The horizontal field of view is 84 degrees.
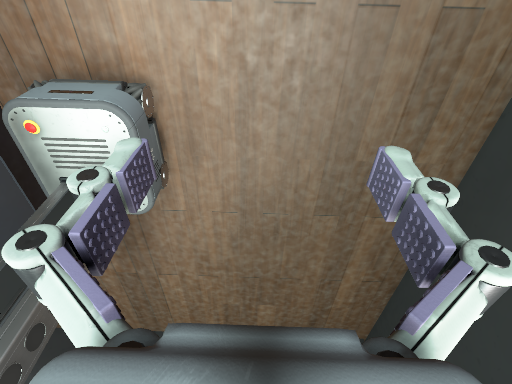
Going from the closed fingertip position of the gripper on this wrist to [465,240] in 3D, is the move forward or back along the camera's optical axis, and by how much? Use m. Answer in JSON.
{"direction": "back", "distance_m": 0.050}

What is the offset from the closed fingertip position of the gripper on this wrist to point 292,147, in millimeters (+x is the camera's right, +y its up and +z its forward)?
(151, 173, 1065)

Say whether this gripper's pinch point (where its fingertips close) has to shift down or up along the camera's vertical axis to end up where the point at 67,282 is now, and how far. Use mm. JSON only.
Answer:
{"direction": "down", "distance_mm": 38}

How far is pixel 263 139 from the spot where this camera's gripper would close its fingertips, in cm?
106.4

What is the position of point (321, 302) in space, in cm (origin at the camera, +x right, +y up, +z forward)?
(45.5, -76.8, 198.3)

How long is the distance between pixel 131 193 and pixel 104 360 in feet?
0.268

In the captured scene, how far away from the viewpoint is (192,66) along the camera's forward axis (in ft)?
3.302

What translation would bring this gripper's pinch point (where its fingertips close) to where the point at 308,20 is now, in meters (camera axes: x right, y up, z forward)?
(0.164, 0.531, 0.769)

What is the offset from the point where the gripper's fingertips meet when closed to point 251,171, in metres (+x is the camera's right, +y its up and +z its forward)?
(-0.023, 0.078, 1.150)

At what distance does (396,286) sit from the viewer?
1.837 m

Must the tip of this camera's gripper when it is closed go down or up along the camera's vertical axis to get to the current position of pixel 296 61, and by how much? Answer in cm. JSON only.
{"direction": "up", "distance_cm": 43.6}

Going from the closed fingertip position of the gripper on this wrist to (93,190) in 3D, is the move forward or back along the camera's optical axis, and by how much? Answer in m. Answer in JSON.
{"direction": "back", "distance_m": 0.036}

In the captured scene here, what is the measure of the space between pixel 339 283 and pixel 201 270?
883 millimetres

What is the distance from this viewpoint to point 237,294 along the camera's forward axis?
1945mm

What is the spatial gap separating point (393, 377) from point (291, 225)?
147.5cm

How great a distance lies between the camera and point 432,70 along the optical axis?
0.995m

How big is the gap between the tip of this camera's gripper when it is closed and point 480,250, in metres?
0.090

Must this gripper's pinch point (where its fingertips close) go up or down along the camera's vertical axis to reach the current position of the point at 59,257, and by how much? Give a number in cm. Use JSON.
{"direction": "down", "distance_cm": 3.3}

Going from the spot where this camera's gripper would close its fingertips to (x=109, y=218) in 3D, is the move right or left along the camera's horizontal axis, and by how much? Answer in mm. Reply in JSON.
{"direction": "left", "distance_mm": 56}

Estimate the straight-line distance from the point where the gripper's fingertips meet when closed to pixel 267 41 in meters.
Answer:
0.946
